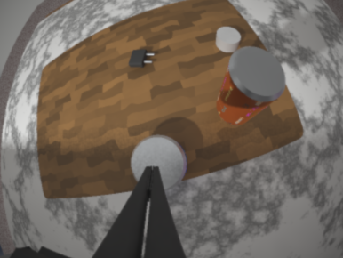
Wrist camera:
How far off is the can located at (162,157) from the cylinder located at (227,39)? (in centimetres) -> About 24 centimeters.
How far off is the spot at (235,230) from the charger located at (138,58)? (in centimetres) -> About 36 centimeters.
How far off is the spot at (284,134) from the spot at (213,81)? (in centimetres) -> About 16 centimeters.
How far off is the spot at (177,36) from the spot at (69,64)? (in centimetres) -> About 30 centimeters.
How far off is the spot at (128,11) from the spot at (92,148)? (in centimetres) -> About 38 centimeters.
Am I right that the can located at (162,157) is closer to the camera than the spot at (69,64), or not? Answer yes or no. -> Yes.
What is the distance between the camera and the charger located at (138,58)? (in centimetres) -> About 28 centimeters.
